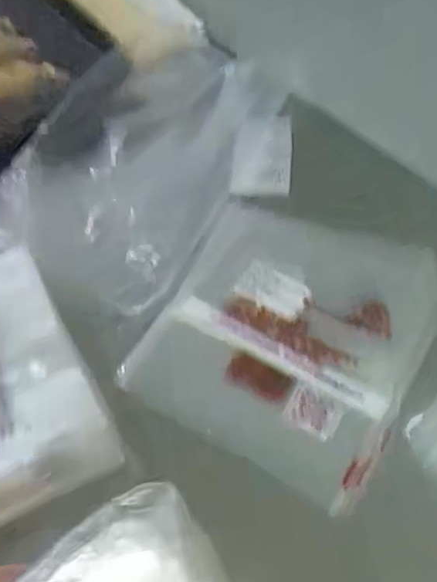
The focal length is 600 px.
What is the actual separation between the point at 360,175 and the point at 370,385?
0.636 ft

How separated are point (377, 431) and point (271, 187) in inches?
8.75

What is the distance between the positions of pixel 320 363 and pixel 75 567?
220mm

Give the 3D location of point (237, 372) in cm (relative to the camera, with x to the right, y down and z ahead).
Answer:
(1.3, 5.6, 41.7)

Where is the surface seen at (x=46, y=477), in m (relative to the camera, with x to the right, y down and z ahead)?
(-0.102, 0.110, 0.359)

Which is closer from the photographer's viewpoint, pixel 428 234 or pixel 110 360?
pixel 110 360

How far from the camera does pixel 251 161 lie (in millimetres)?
512

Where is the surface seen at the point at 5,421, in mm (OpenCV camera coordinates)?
(-135, 82, 380)

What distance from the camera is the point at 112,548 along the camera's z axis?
25.5 cm

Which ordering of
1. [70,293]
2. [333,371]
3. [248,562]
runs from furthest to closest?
1. [248,562]
2. [70,293]
3. [333,371]

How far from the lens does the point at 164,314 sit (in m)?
0.446

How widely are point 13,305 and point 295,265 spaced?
0.217m

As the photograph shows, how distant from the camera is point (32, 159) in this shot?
1.694 feet

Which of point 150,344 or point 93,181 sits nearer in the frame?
point 150,344

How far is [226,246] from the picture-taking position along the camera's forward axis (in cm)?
48.1

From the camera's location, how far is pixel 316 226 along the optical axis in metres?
0.496

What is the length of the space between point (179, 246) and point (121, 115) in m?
0.168

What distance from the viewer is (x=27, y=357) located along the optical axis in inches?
15.96

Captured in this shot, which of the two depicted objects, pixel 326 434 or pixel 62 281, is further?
pixel 62 281

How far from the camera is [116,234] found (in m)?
0.487

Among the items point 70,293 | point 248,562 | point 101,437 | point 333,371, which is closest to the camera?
point 101,437

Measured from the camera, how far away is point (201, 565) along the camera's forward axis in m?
0.268
